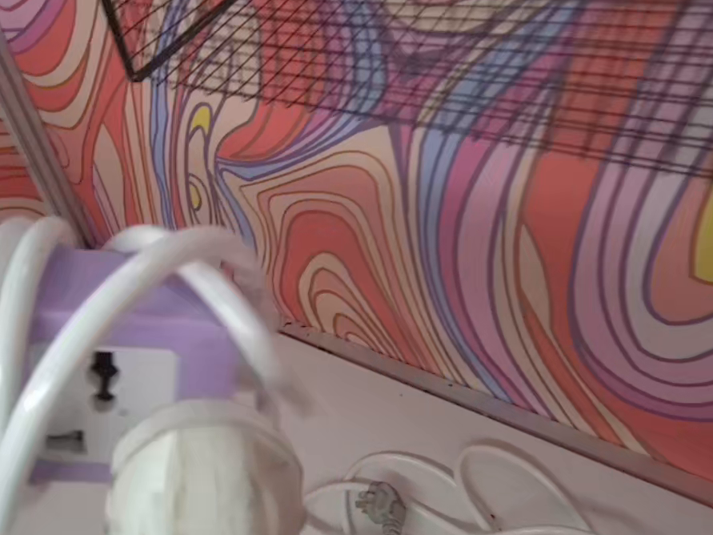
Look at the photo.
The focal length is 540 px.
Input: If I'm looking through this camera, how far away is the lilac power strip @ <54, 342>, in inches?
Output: 3.8
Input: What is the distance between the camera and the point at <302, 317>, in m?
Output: 0.700
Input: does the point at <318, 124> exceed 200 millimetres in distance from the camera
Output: Yes
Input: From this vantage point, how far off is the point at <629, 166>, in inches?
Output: 17.5
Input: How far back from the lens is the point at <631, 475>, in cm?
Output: 56.3
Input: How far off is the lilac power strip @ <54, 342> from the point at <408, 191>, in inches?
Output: 17.8
